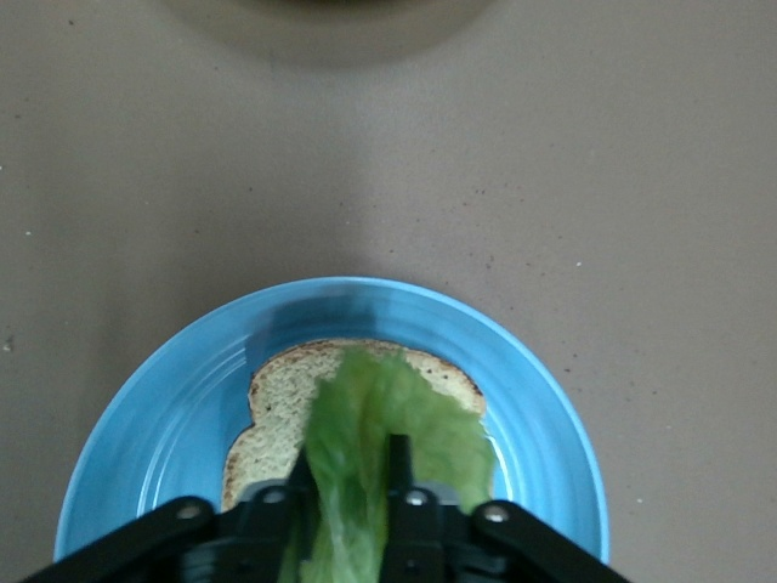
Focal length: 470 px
Seen from the wrist camera, the blue plate at (159, 414) is offset from the fingertips by 0.07m left.
Along the gripper's own axes, the green lettuce leaf at (389, 414) is offset from the fingertips by 0.01m right, 0.02m up and 0.01m back.
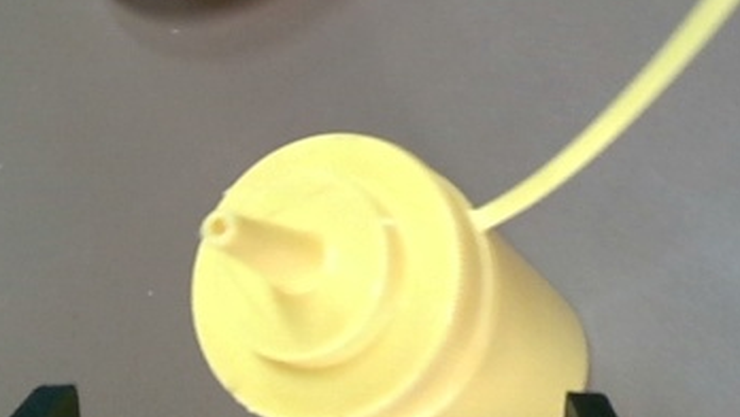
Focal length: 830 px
Seen from the wrist camera, the bottle at (379, 292) is offset from the fingertips by 0.01m right.
